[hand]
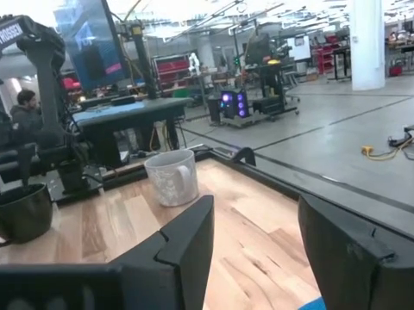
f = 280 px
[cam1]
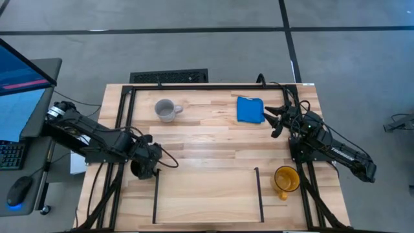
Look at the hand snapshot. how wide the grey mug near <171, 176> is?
Approximately 87 mm

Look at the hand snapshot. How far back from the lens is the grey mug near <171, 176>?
Approximately 539 mm

